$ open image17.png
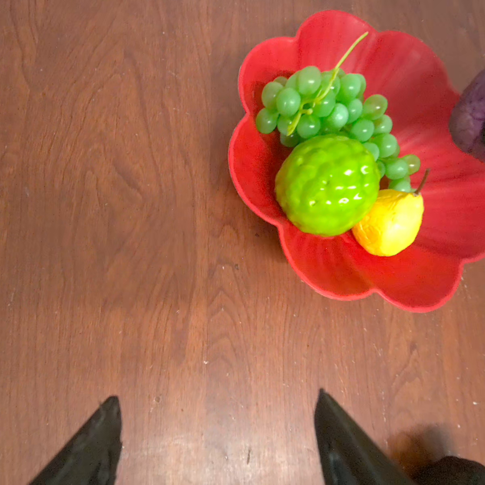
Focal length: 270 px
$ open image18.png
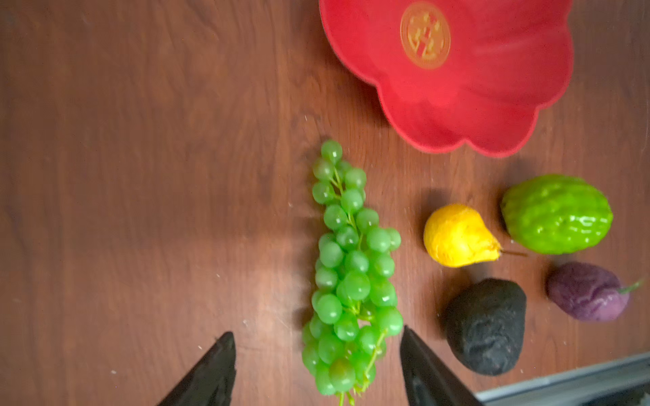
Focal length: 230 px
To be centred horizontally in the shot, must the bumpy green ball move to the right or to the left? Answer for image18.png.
Left

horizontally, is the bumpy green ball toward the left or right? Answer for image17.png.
Right

